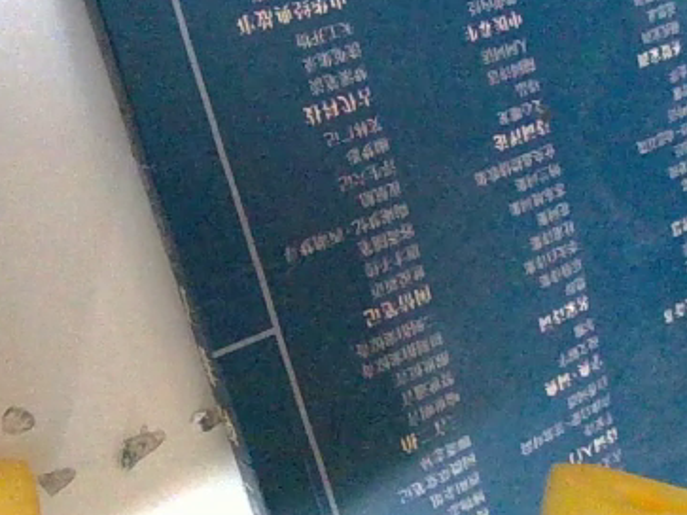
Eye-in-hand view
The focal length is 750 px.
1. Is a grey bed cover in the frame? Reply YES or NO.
NO
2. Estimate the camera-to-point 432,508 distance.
11.8 cm
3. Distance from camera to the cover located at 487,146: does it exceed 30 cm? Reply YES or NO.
NO
